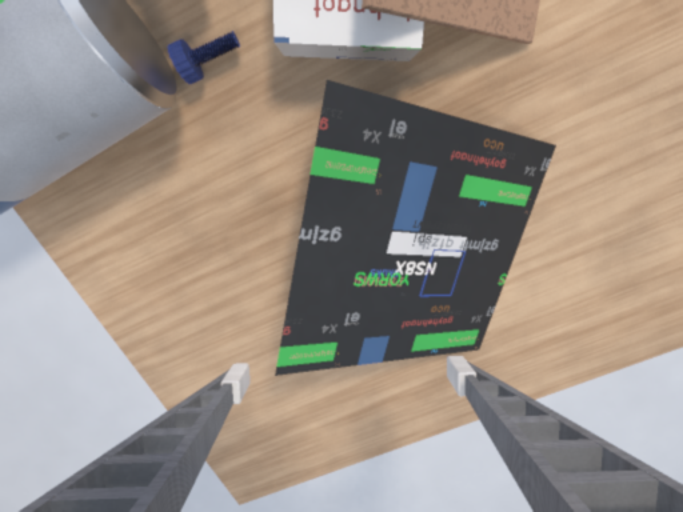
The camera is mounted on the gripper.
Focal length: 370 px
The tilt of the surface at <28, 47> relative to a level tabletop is 2°.
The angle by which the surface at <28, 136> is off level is 41°.
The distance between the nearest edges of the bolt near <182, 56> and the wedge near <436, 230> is 2 inches.
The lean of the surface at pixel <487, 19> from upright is 62°.
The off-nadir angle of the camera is 19°.
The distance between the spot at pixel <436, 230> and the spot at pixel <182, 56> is 6 inches.
